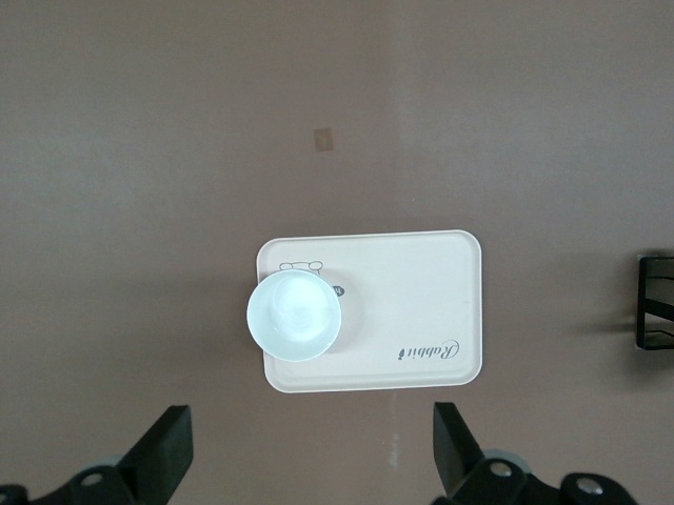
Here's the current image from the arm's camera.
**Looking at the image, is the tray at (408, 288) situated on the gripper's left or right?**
Right

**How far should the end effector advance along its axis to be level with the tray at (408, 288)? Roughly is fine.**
~401 mm

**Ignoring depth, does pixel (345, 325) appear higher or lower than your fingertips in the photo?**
Higher

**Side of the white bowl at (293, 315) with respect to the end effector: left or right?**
Left

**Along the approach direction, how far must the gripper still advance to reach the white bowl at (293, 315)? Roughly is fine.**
~387 mm

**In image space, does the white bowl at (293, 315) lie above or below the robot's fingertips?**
Above

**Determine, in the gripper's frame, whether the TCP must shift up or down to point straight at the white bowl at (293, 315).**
Down

